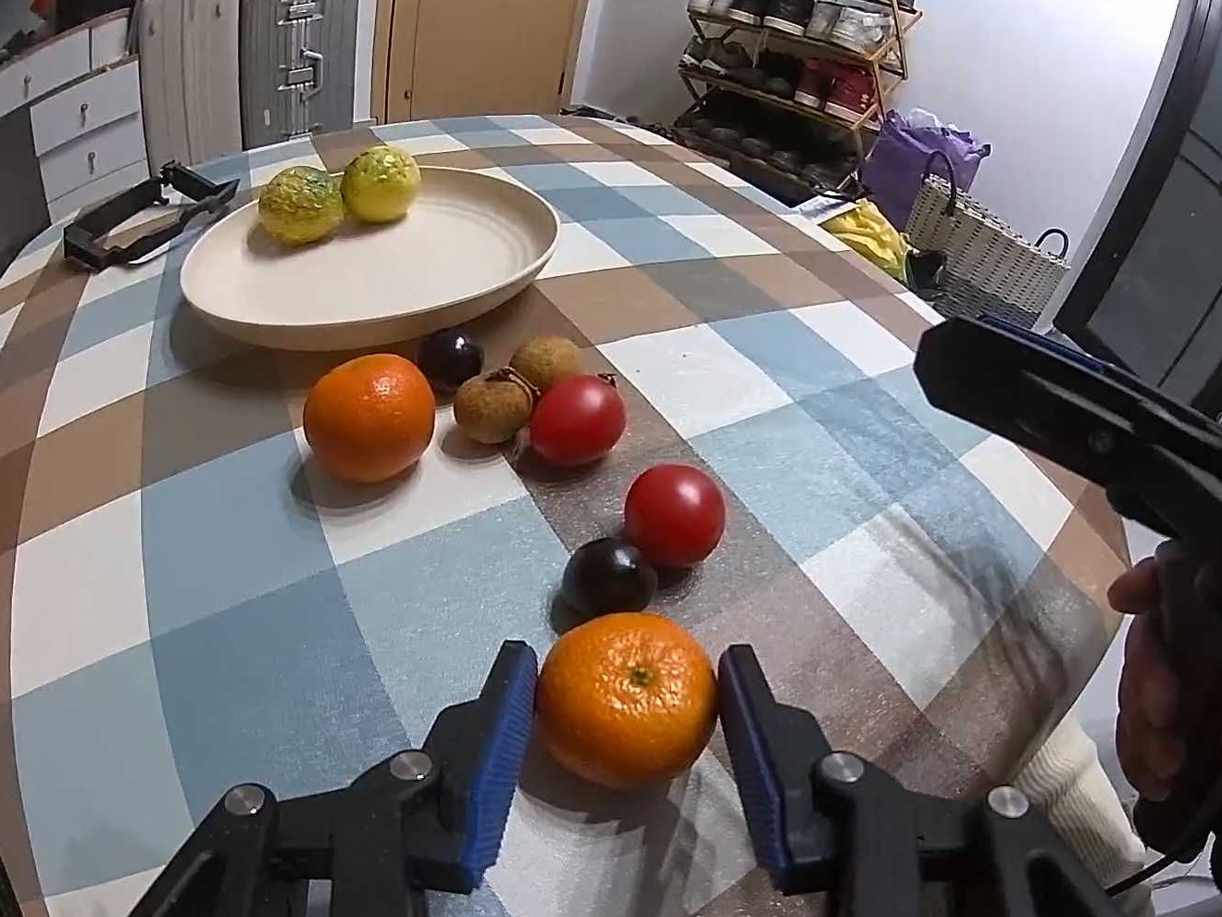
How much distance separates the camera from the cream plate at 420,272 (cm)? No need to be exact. 25
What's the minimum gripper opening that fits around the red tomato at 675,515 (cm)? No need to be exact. 3
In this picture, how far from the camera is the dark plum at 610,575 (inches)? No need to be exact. 6
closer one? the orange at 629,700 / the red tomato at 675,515 orange
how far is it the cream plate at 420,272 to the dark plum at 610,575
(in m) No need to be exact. 0.20
